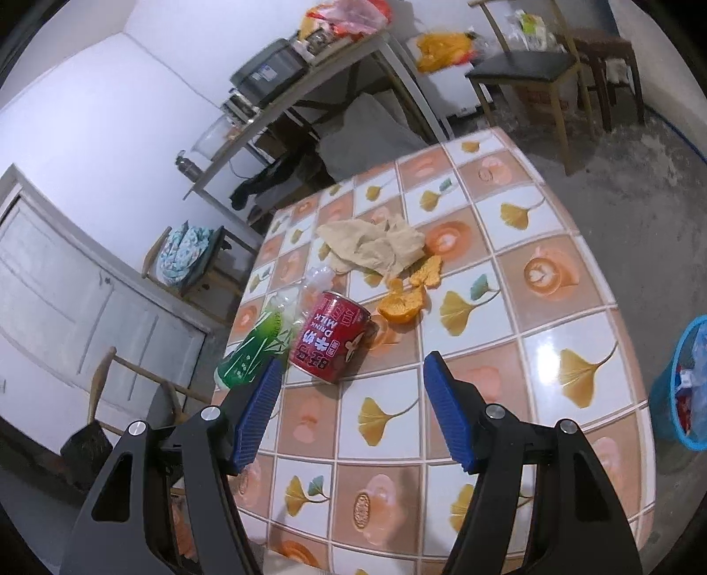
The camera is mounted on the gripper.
Taking depth into account, what's the distance between point 310,392 and point 385,87, in centimeters? Reply in plain English.
=> The segment joining point 310,392 and point 385,87 has a length of 154.5 cm.
Has point 310,392 got more than 20 cm of space between it and the camera?
=> yep
point 324,140 vs point 447,460, which is further away
Reply in plain English.
=> Of point 324,140 and point 447,460, the one sitting further away is point 324,140.
Please compute the straight-line distance between point 447,460 and point 234,298. [centimeters] Reply in plain English.
=> The direct distance between point 447,460 and point 234,298 works out to 175.4 cm.
If I'm looking through this camera, how far away is point 454,352, in centimeters? Reply in plain English.
=> From the lens, point 454,352 is about 24.2 cm away.
How far away from the viewer does point 326,176 sit, in centimeters? Reply in plain English.
=> Seen from the camera, point 326,176 lies at a depth of 133.0 cm.
At what distance from the camera does point 385,87 appear, in centimeters? Reply in plain English.
=> The depth of point 385,87 is 118.0 cm.
